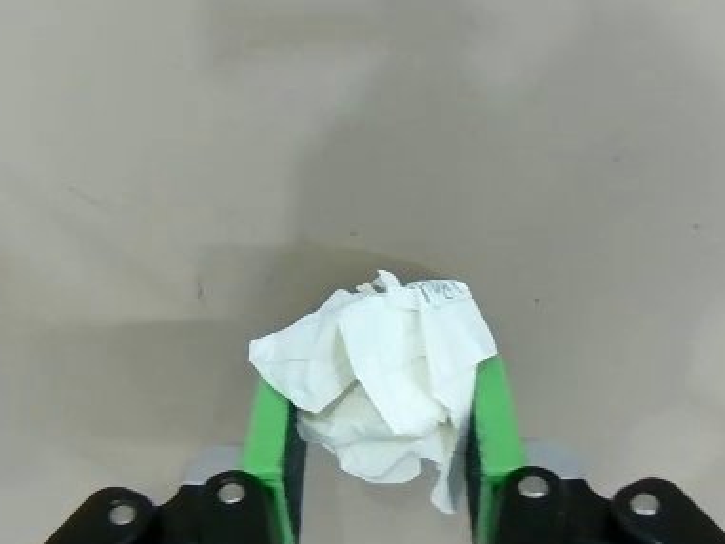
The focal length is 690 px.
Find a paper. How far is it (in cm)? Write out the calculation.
Position in the image: (377, 371)
Endpoints: (250, 346), (470, 401)
Apparent span = sqrt((470 - 250)^2 + (401 - 346)^2) = 227 px
Physical span: about 4.2 cm
Depth = focal length * physical span / apparent span = 690 * 4.2 / 227 = 12.8 cm
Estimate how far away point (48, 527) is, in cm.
17.8
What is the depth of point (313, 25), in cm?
13.7
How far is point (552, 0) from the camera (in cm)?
13.5
